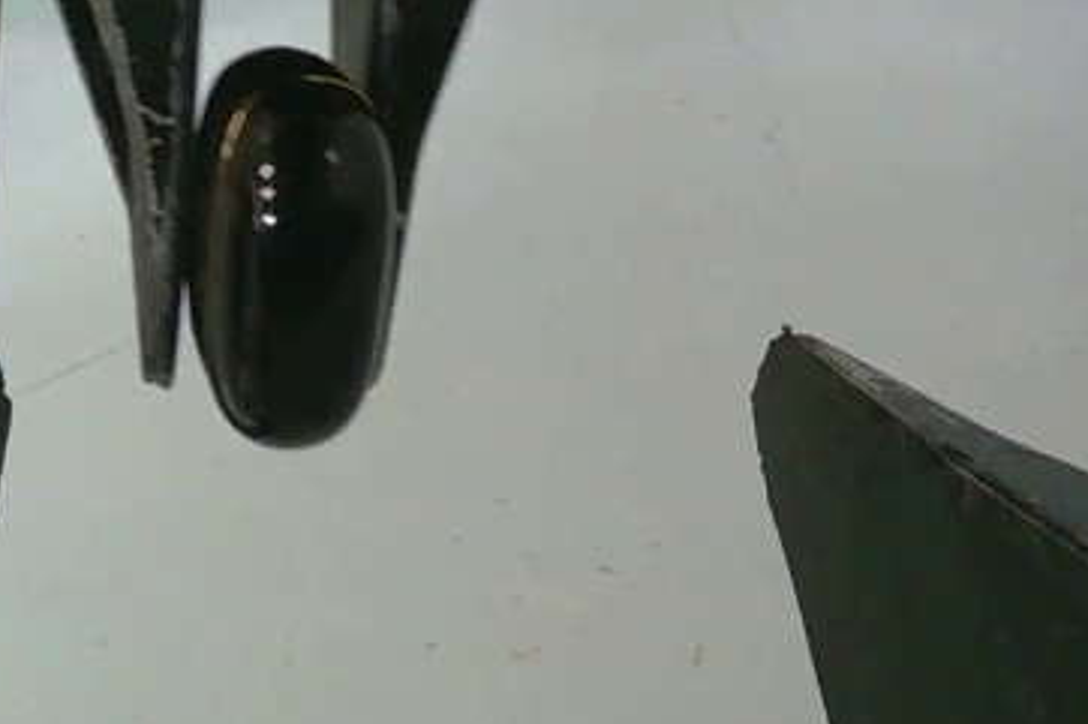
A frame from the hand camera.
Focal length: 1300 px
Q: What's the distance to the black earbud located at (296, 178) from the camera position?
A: 6.5 inches.
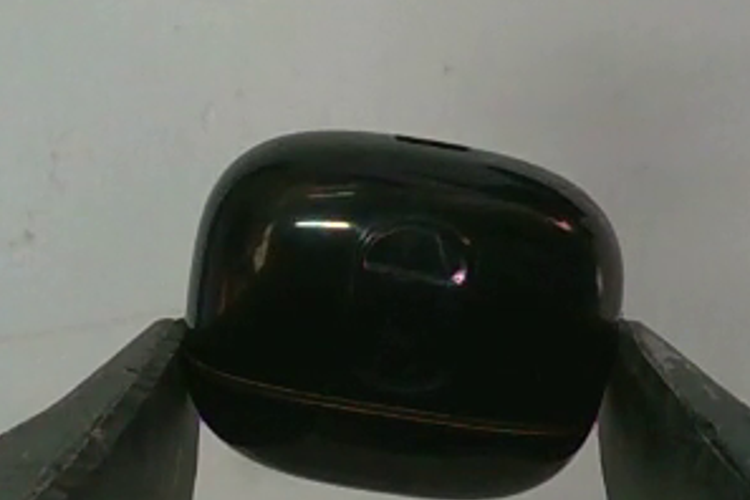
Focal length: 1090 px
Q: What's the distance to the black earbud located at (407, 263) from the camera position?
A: 4.9 inches.
